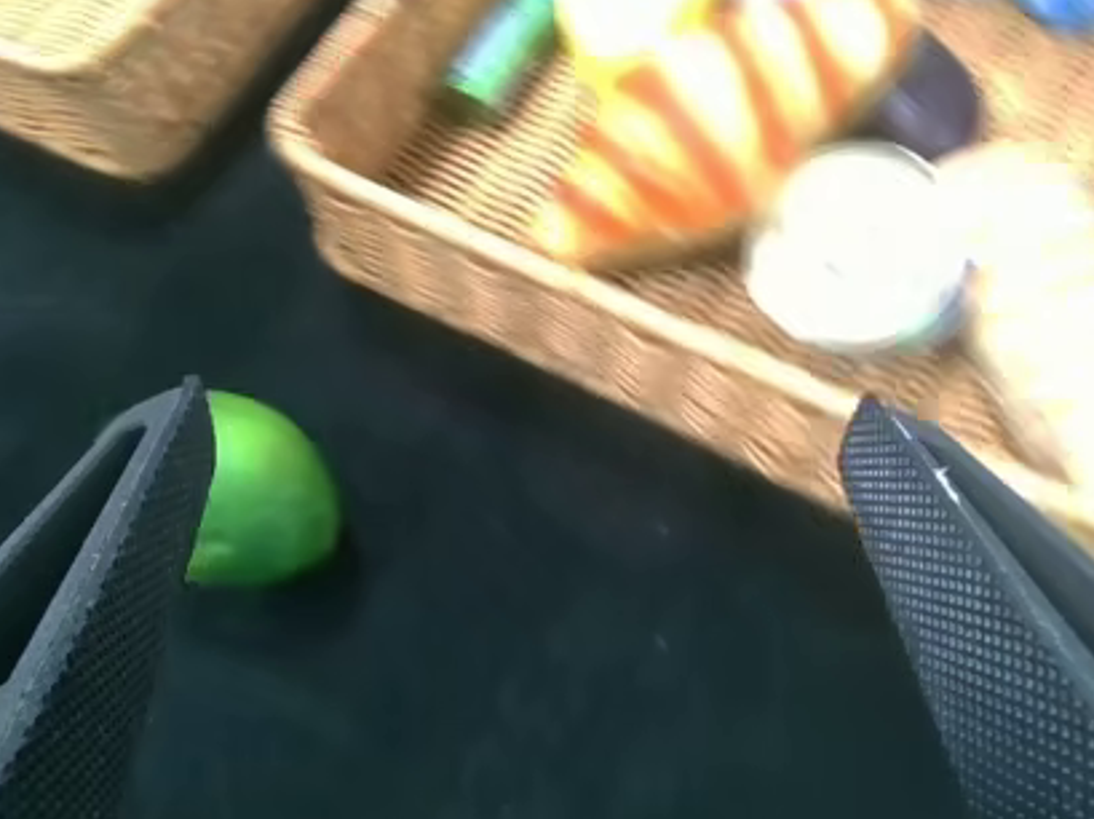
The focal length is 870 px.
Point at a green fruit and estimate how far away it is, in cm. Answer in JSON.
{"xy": [268, 520], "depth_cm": 28.1}
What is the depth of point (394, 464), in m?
0.334
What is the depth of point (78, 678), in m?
0.085
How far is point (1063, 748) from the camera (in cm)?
8.1
